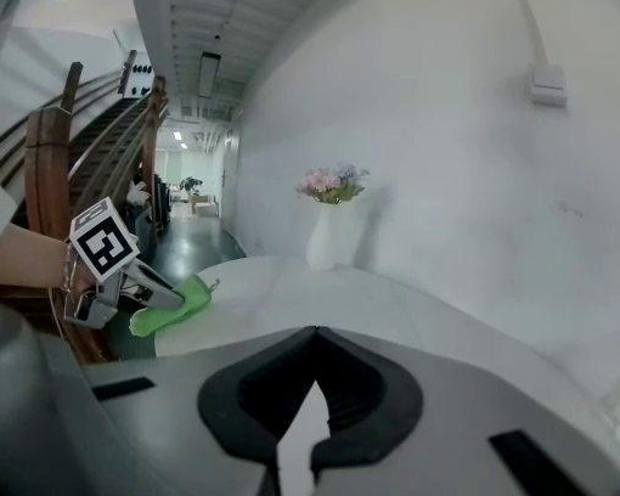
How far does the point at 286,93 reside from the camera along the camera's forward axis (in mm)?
1098

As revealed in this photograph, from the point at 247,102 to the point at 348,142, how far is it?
2.357 m

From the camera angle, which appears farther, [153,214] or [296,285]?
[153,214]

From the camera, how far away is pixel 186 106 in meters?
2.690

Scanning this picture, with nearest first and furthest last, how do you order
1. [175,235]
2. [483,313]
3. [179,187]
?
[483,313], [175,235], [179,187]

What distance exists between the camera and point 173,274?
1.716 metres

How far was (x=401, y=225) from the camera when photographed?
0.523 meters

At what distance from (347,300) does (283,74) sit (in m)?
1.700

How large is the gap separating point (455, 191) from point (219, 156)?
434.8 cm

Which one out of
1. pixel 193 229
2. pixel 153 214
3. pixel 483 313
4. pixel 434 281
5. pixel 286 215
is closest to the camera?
pixel 483 313

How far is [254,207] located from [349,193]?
1504 millimetres

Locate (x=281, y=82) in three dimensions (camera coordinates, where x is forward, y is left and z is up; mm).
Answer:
(1168, 251, 1348)

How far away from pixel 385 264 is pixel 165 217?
416.5 centimetres

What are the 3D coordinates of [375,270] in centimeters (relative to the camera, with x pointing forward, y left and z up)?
(62.4, -22.9, -8.1)

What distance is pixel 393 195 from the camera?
53.6 centimetres

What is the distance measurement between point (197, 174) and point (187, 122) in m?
1.214

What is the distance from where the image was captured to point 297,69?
0.955 m

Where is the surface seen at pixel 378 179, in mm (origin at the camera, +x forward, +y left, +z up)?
(576, -234, 234)

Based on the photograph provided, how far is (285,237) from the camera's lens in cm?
122.5

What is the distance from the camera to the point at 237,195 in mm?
2431

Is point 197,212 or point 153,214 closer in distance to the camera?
point 153,214

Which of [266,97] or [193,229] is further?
[193,229]

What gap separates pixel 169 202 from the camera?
10.768 feet
